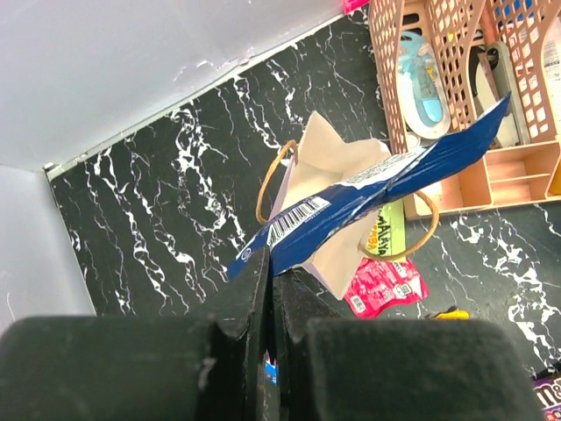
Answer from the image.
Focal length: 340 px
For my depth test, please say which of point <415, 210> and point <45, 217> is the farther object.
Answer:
point <45, 217>
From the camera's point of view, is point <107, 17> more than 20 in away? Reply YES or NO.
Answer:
NO
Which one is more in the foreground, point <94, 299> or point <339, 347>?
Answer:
point <339, 347>
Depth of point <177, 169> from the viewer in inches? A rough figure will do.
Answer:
22 in
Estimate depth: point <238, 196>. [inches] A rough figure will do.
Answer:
21 in
